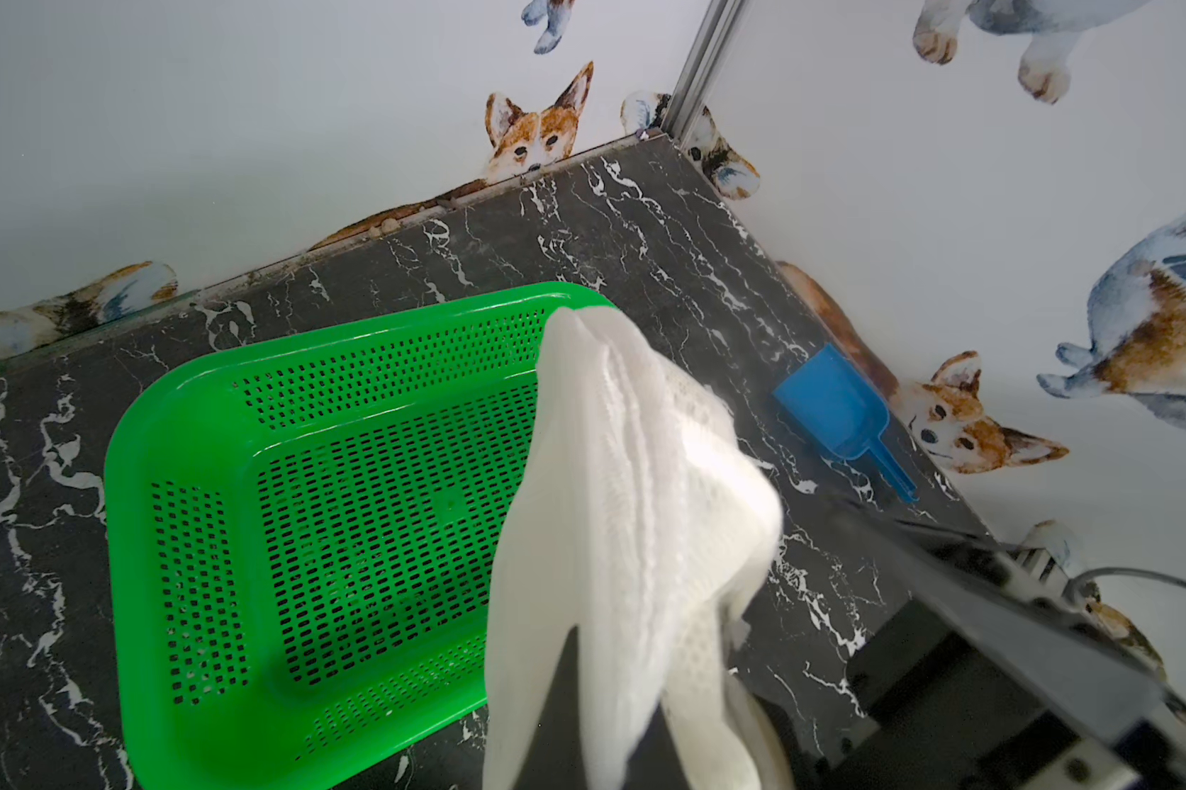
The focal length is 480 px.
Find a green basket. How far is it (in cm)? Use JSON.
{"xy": [315, 465], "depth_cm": 40.6}
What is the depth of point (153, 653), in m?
0.27
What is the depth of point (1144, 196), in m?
0.41
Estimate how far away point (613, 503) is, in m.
0.09
